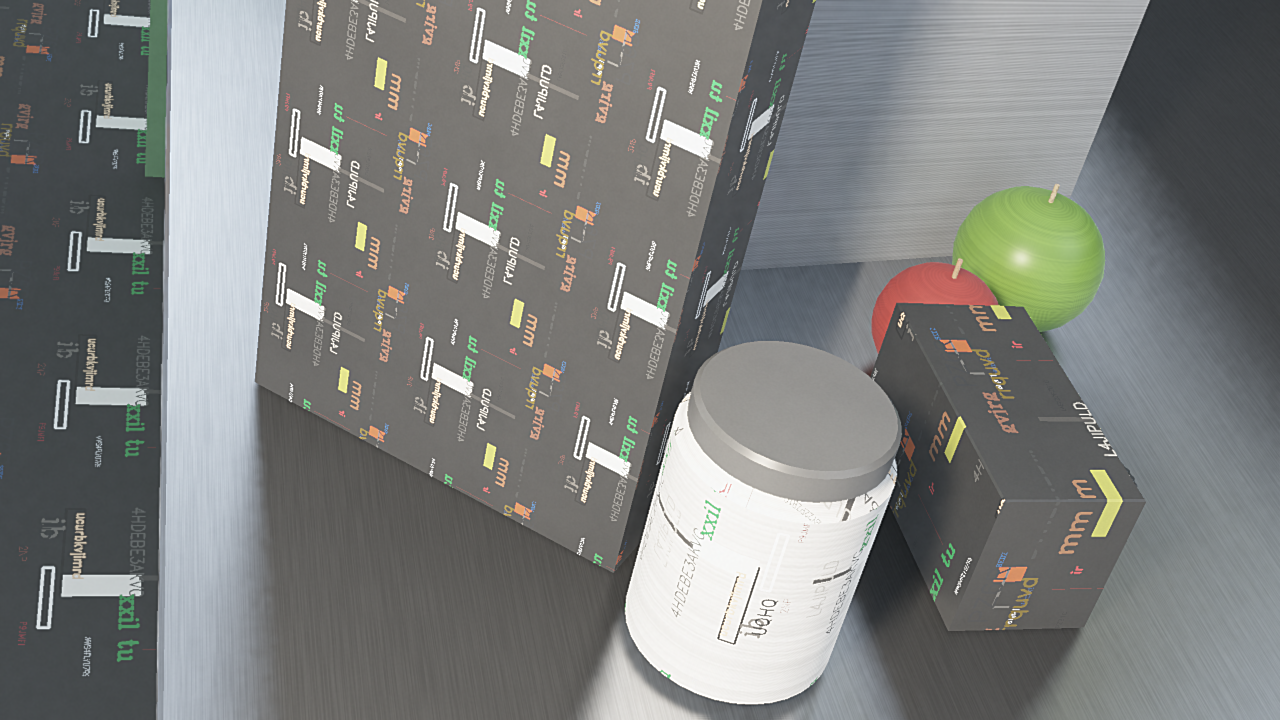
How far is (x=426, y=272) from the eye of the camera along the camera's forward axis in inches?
27.45

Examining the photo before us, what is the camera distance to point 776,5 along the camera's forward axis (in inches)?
23.11

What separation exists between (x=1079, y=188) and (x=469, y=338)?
0.509 m

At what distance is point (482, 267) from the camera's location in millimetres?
682

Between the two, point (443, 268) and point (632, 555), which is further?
point (632, 555)

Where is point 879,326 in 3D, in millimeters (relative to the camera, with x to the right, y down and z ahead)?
(117, -16, 857)

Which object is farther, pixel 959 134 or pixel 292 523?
pixel 959 134

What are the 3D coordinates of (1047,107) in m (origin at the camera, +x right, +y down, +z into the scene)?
(0.217, -0.134, 0.935)

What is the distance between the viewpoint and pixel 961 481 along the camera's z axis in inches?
28.68

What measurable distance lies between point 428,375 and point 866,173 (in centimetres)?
30.0

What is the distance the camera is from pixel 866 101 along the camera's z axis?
0.886m

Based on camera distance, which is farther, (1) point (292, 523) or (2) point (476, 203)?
(1) point (292, 523)

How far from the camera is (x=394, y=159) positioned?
0.678 m

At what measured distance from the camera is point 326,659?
0.660 meters

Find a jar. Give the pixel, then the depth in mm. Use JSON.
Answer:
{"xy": [762, 520], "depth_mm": 620}

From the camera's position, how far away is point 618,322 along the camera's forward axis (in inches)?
26.08

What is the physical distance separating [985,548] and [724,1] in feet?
0.850

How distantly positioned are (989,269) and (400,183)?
1.127ft
